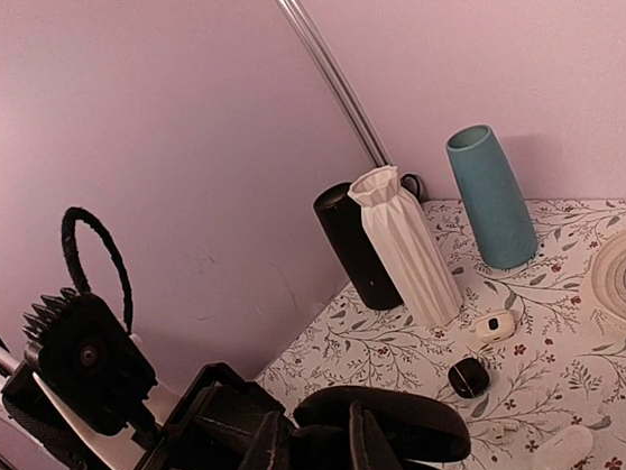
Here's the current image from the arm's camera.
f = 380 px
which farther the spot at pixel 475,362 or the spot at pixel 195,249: The spot at pixel 195,249.
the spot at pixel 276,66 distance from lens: 73 cm.
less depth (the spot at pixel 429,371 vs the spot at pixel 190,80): The spot at pixel 429,371.
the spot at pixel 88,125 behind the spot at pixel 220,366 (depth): 36 cm.
